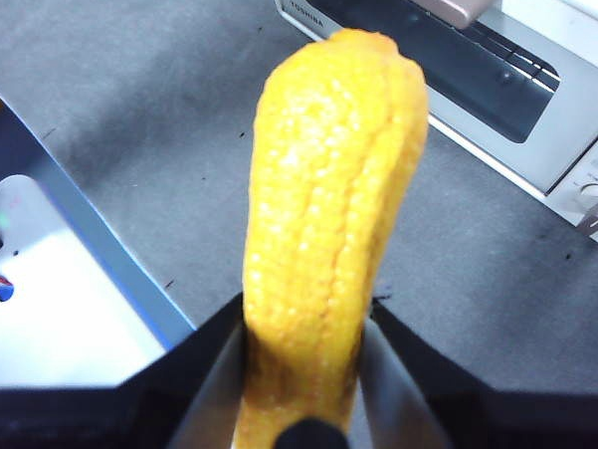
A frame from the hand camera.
checking depth order, point (203, 333) or point (11, 195) nearer the camera?
The closer one is point (203, 333).
How far does the corn at (326, 208) lie from the point of view of this shot?
Close to 9.2 cm.
Report the depth value at point (232, 236).
The camera is 40.7 cm from point (232, 236).
Where along the depth axis is point (391, 258), counting from the camera?
Close to 37.8 cm.
depth of point (299, 198)
It's roughly 9.2 cm from the lens.
From where this photo was taken, how far away is point (158, 187)?
It's 43.4 cm away.
